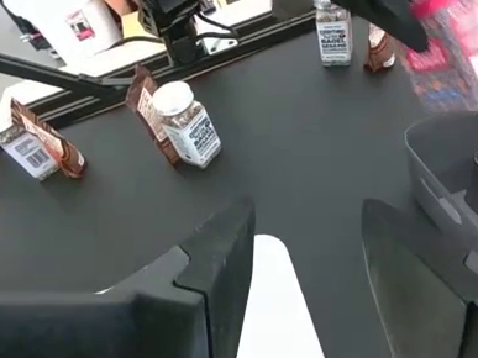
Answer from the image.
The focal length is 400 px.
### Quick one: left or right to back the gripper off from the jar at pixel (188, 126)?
Right.

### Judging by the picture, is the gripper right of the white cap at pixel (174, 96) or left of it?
Right.

